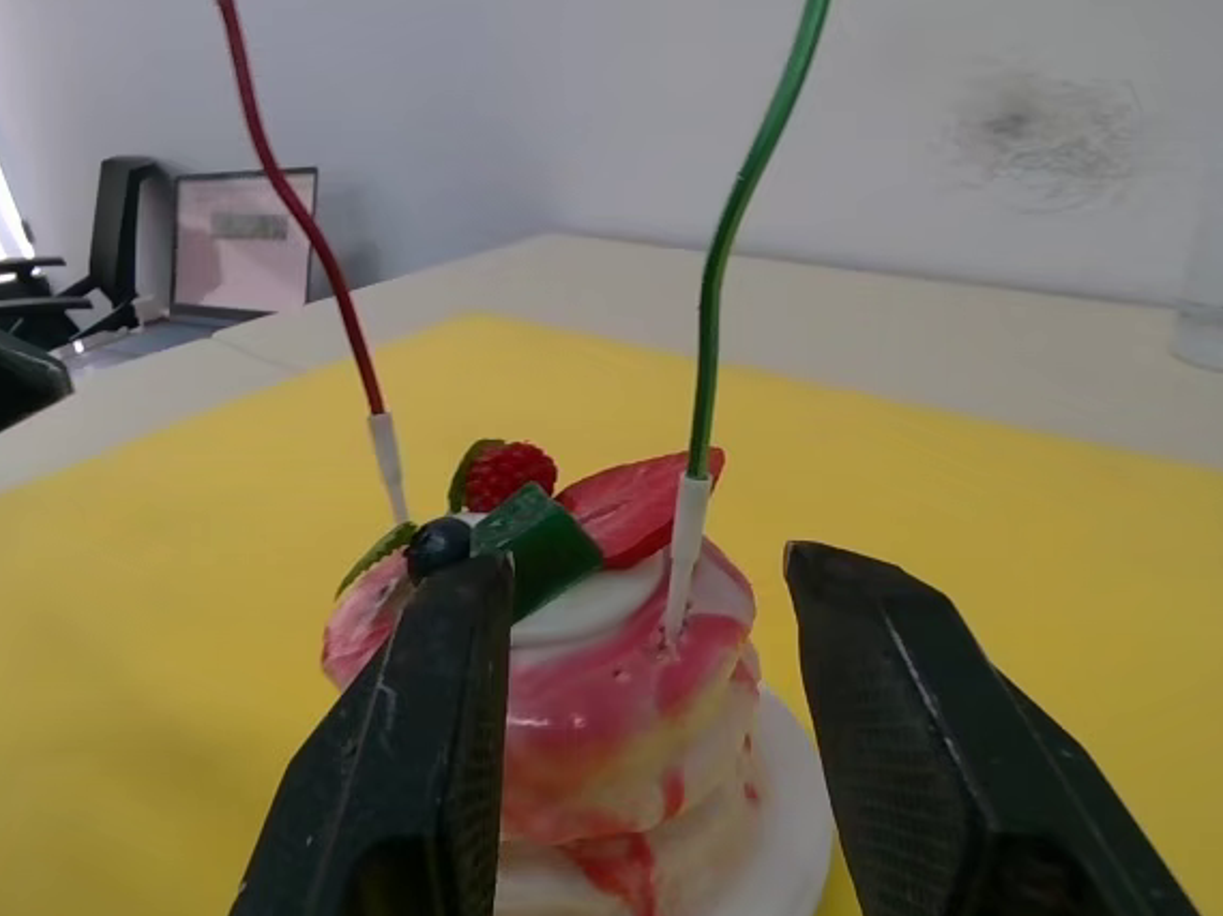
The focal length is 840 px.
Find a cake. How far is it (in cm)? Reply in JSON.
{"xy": [631, 736], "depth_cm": 14.0}
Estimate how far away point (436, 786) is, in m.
0.062
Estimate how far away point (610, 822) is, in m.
0.142
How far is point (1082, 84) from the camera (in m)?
0.533
